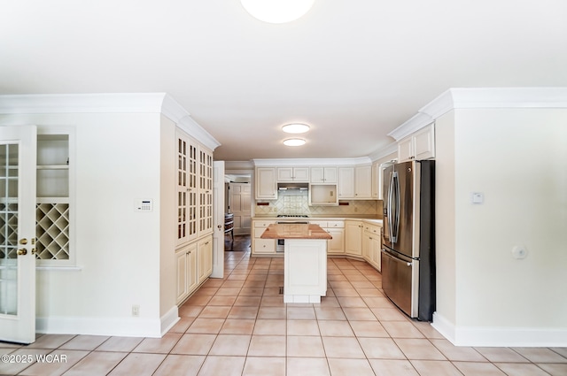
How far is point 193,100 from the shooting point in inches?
102

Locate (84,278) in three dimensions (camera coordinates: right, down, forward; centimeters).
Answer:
(-196, 89, 258)

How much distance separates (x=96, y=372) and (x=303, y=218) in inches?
179

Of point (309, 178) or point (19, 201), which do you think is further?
point (309, 178)

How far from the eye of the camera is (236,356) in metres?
2.23

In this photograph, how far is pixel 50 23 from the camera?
1466 mm

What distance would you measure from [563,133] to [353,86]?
6.73 feet

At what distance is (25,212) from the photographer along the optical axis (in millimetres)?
2414

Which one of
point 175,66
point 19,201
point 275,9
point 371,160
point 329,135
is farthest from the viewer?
point 371,160

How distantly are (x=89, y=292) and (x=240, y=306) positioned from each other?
63.0 inches

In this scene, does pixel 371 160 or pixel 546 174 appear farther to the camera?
pixel 371 160

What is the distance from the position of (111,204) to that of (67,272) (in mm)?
790

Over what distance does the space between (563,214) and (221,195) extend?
14.0ft

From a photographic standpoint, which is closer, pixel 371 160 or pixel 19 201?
pixel 19 201

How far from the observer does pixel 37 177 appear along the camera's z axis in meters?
2.69

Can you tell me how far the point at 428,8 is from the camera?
4.42 ft

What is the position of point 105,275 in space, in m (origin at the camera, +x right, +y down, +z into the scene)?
(-1.74, 0.86, 2.57)

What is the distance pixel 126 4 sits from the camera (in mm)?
1326

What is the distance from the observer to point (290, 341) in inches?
97.8

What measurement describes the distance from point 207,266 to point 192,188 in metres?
1.39

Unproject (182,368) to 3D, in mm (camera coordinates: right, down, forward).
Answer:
(-800, 1437, 2084)

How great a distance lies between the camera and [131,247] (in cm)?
257

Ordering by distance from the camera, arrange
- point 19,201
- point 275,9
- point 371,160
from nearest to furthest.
1. point 275,9
2. point 19,201
3. point 371,160
